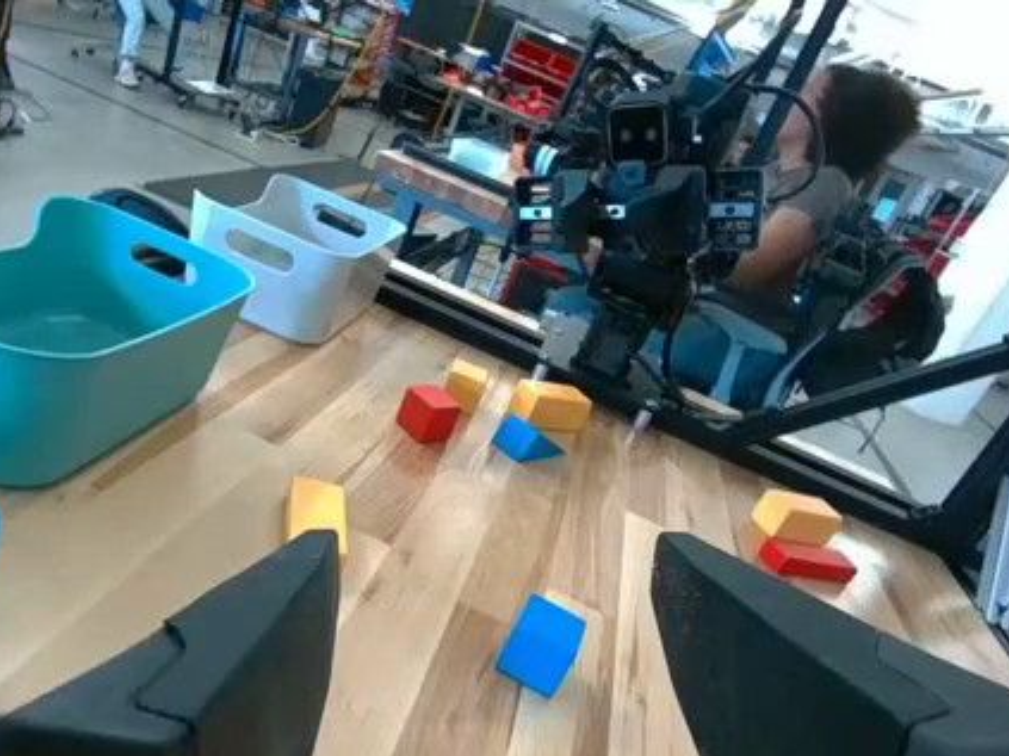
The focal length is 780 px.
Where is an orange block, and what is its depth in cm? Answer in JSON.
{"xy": [793, 516], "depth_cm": 61.3}
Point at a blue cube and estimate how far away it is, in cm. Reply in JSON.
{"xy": [537, 657], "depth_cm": 35.6}
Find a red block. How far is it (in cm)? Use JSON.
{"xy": [807, 561], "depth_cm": 57.6}
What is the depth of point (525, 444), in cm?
57.0
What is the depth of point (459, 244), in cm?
242.9
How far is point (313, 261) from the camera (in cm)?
57.3
